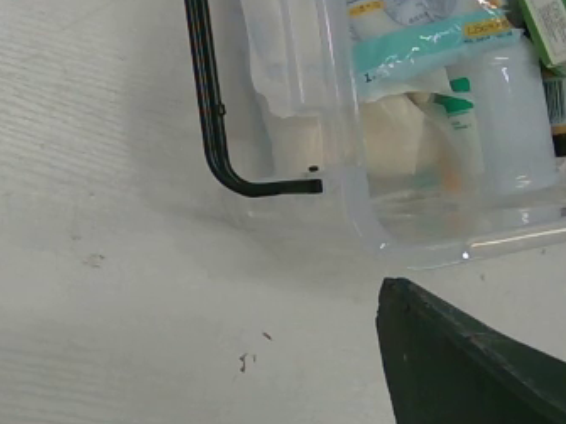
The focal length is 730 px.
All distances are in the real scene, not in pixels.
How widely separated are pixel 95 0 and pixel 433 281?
211 millimetres

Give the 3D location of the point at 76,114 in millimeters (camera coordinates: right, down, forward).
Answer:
(-88, -42, 302)

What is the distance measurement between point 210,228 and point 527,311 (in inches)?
7.06

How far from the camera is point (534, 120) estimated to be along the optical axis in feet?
1.117

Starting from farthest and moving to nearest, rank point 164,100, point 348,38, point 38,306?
point 164,100
point 38,306
point 348,38

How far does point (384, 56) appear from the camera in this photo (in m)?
0.287

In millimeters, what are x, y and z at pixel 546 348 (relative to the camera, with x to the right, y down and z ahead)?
(137, 72, 403)

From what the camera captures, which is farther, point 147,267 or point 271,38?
point 147,267

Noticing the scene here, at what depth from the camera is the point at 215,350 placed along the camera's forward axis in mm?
328

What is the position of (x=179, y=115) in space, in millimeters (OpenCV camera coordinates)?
(-46, -43, 320)

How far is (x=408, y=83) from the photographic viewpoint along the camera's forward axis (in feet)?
0.982

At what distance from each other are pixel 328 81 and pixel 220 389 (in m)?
0.145

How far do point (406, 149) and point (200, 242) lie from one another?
0.097 metres

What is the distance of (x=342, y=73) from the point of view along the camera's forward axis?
0.930 feet

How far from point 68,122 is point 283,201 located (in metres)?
0.104

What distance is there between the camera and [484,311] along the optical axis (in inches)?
15.20

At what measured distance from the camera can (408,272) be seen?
1.208ft

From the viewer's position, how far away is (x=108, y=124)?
307 mm

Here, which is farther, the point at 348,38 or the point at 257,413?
the point at 257,413

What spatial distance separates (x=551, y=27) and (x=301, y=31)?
0.121m

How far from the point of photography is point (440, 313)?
4.75 inches

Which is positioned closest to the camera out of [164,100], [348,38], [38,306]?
[348,38]

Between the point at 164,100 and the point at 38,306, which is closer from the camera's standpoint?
the point at 38,306
